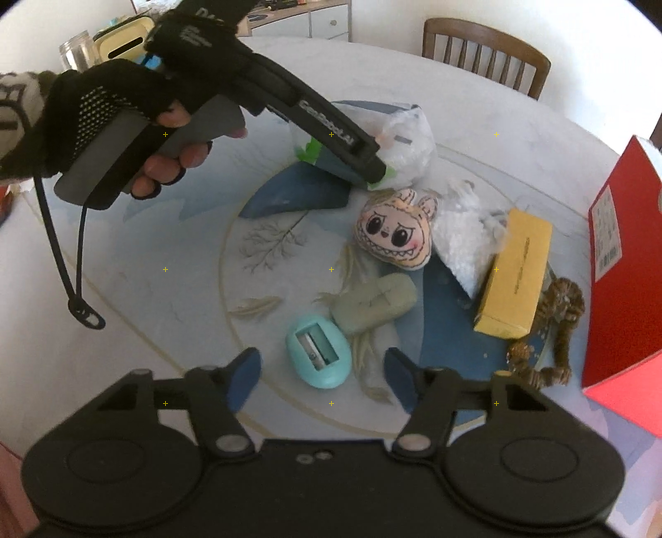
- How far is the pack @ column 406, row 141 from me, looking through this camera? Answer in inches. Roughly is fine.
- Approximately 8 inches.
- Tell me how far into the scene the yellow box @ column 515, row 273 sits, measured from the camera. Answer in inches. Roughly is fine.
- 6 inches from the camera.
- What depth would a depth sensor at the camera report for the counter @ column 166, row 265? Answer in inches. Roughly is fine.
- About 8 inches from the camera.
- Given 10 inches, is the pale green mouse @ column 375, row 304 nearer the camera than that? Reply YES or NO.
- YES
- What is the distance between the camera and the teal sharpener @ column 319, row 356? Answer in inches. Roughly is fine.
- Its depth is about 6 inches.
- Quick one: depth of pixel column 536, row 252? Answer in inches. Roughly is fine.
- That's 6 inches.
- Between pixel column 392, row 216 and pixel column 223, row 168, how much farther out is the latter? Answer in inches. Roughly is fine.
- Roughly 3 inches.
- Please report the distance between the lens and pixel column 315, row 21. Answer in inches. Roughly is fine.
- Pixel column 315, row 21 sits about 29 inches away.
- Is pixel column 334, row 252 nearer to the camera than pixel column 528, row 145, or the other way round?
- pixel column 334, row 252
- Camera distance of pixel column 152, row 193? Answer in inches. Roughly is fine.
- Looks like 7 inches.
